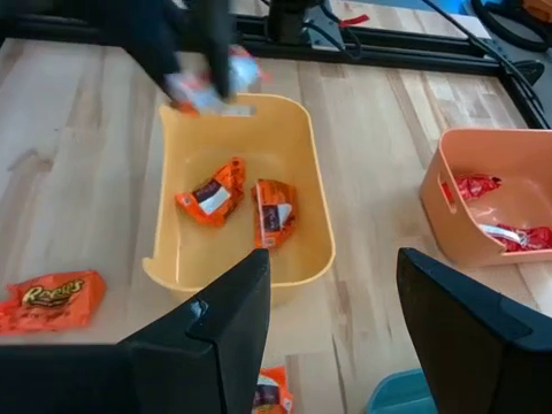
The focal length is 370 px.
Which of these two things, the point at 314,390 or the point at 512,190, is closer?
the point at 314,390

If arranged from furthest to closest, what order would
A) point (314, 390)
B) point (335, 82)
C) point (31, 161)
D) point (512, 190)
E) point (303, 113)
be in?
1. point (335, 82)
2. point (512, 190)
3. point (31, 161)
4. point (303, 113)
5. point (314, 390)

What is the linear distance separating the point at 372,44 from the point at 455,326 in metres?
0.58

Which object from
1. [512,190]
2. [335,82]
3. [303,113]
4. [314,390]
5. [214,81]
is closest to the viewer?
[214,81]

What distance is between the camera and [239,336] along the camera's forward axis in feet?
0.23

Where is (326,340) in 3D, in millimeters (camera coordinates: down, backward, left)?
(119, -329, -45)

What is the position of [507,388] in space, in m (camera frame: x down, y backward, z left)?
(0.029, -0.057, -0.038)

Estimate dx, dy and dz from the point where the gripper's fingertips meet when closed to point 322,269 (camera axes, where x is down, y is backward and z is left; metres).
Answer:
(0.029, -0.171, -0.015)

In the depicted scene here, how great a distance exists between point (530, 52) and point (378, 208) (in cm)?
252.4

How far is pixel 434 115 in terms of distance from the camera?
1.690ft

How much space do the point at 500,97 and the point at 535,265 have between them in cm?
29.8

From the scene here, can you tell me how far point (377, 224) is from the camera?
1.322 feet

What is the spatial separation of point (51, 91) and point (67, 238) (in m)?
0.20

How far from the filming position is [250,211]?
15.39 inches

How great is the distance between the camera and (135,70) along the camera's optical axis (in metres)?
0.49

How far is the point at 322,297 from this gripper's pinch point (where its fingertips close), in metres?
0.25

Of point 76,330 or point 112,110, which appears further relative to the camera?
point 112,110

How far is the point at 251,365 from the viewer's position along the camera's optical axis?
0.08 metres

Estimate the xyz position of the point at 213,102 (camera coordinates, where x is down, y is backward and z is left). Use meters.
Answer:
(-0.064, -0.232, 0.038)

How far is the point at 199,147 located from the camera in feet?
1.36

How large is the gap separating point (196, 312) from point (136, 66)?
19.82 inches

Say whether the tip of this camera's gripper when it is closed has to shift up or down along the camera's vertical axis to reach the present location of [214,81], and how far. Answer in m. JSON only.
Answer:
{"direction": "up", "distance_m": 0.092}

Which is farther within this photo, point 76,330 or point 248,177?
point 248,177

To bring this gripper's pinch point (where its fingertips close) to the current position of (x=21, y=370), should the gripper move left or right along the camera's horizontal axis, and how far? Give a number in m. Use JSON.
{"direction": "left", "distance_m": 0.043}

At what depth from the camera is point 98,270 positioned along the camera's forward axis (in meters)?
0.34

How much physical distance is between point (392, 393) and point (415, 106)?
39.3 cm

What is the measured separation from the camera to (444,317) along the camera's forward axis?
0.08m
